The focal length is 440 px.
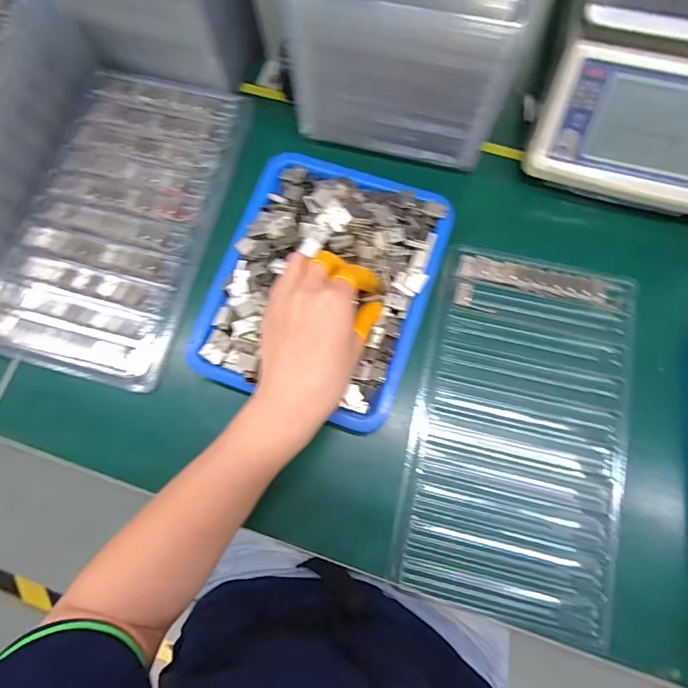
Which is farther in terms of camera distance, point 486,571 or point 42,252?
point 42,252

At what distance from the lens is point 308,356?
281 millimetres

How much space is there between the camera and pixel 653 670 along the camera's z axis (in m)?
0.316

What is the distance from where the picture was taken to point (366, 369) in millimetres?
357

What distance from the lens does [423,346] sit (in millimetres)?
376

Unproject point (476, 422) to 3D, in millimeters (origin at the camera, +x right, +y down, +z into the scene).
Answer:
(112, 66, 368)

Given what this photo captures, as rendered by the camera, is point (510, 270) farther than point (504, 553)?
Yes

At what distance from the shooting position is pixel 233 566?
0.492 m

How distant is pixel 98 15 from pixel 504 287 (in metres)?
0.449

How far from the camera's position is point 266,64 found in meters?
0.443

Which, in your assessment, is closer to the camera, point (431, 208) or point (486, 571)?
point (486, 571)

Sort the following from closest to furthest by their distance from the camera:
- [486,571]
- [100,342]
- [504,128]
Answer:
1. [486,571]
2. [100,342]
3. [504,128]

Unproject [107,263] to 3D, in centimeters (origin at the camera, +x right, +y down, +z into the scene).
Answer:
(-21.1, -7.2, 38.9)

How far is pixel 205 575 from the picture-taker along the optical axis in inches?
12.38

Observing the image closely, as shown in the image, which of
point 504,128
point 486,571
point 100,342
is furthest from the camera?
point 504,128

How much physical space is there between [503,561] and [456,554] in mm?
36

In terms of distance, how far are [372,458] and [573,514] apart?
0.162m

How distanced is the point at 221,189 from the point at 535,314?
0.309 m

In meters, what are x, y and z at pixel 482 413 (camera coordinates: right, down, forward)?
(0.118, 0.059, 0.371)

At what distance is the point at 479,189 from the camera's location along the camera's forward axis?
418 mm

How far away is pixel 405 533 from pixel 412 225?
9.85 inches

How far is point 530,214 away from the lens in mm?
417

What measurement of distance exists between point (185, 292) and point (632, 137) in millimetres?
403
